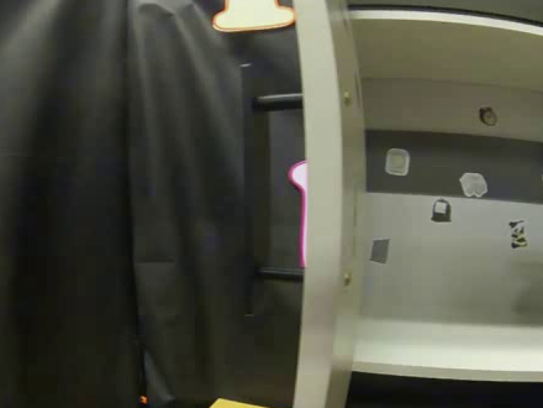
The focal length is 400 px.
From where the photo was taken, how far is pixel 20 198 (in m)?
0.484

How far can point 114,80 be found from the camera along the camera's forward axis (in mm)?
700

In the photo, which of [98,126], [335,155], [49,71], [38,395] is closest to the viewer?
[335,155]

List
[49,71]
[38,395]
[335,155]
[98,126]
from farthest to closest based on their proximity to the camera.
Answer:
1. [98,126]
2. [49,71]
3. [38,395]
4. [335,155]

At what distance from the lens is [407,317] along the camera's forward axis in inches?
22.24

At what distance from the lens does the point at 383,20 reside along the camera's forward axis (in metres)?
0.402

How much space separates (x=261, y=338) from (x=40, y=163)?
52.1cm

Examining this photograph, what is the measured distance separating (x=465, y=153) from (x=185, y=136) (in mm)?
500

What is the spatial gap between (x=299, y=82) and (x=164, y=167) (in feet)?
1.020

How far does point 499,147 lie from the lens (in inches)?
22.30

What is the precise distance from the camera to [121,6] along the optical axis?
0.728 metres

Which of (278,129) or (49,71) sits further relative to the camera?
(278,129)

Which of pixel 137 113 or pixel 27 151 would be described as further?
pixel 137 113

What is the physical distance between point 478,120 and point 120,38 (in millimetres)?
692

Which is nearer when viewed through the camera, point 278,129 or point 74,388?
point 74,388

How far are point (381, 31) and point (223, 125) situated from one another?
0.377 m

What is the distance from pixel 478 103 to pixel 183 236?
599 mm

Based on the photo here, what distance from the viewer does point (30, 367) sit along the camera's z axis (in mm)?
458

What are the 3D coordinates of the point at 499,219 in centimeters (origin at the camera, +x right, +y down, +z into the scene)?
(37.4, 1.0, 57.0)

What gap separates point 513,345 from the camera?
43.3cm

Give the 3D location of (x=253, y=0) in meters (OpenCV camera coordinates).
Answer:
(-0.013, -0.481, 0.720)

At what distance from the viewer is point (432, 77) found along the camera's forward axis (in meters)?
0.576

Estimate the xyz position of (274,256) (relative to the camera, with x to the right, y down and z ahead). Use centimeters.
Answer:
(0.6, 10.5, 69.7)
